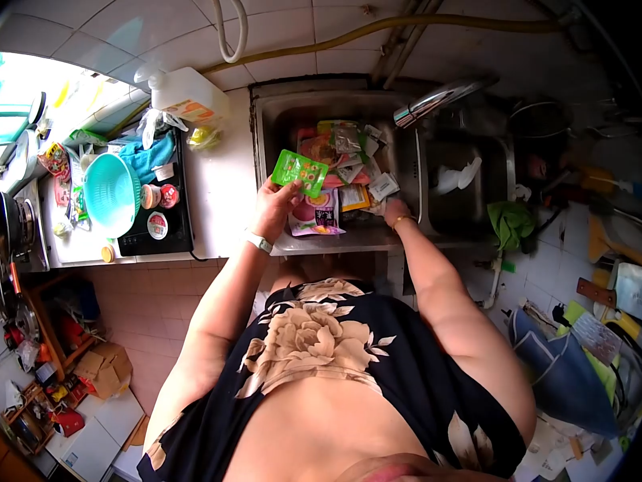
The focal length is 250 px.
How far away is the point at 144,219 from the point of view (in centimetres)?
50.9

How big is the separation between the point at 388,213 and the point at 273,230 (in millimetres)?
328

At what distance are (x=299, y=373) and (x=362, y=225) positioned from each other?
579 millimetres

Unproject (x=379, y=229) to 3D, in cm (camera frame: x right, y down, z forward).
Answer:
(18.6, -3.6, 77.3)

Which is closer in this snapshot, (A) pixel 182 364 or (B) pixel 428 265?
(A) pixel 182 364

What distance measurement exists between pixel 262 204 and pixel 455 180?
0.46 m

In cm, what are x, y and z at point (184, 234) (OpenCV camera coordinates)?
(-34.9, -2.0, 56.3)

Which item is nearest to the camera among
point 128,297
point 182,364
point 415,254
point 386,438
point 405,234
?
point 386,438

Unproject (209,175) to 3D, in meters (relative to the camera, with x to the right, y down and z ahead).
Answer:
(-0.290, -0.176, 0.584)

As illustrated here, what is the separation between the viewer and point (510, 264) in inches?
30.20

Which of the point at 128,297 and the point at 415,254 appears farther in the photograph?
the point at 128,297

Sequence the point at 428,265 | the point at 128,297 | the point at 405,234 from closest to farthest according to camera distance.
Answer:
1. the point at 428,265
2. the point at 405,234
3. the point at 128,297

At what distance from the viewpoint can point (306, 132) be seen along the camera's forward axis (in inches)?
27.36

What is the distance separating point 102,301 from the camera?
1.59 metres

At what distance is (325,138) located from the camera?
67.9cm

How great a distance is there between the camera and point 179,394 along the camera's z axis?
19.4 cm

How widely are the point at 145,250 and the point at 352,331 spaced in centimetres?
62.7

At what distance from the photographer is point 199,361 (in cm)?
26.5

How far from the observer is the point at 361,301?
346 millimetres

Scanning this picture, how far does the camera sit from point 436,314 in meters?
0.32

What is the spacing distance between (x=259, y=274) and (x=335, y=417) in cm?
29.5

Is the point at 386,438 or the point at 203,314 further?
the point at 203,314

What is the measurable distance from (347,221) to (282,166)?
340 mm
